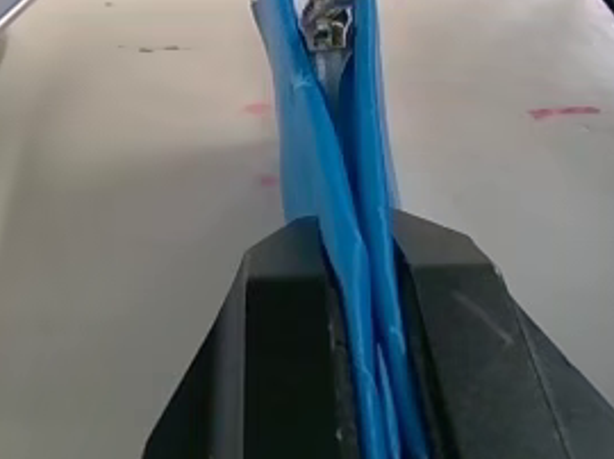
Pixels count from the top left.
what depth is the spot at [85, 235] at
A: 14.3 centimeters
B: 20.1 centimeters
B
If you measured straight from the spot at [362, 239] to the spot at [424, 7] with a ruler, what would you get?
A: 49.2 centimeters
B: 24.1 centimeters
B
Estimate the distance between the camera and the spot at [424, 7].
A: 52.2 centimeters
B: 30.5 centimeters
B
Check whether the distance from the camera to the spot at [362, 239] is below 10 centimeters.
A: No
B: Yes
B
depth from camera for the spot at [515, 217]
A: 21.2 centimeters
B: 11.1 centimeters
A
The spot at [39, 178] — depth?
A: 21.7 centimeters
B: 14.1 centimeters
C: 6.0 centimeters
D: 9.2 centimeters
A
